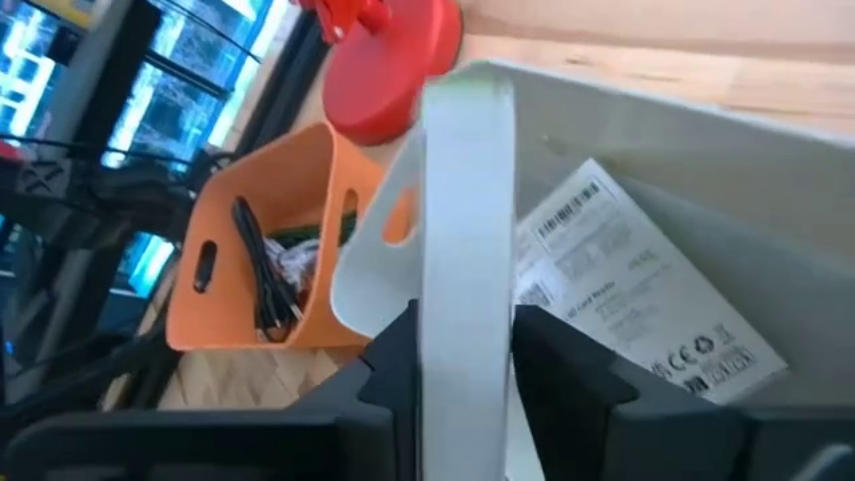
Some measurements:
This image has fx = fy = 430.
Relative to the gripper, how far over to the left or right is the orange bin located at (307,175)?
10.9cm left
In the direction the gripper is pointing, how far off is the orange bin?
23.5cm
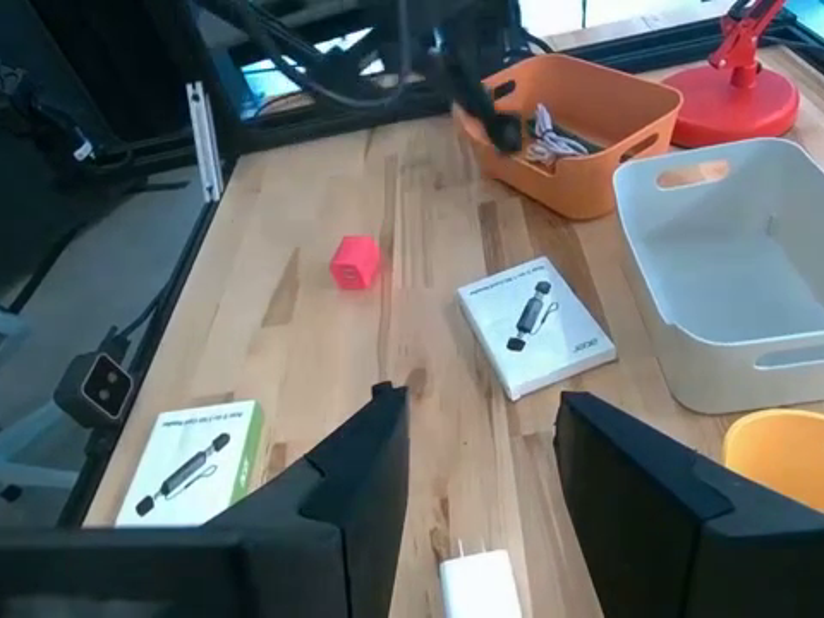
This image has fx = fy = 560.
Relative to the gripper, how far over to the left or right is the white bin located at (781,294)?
24.5cm right
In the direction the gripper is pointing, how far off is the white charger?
12.7cm
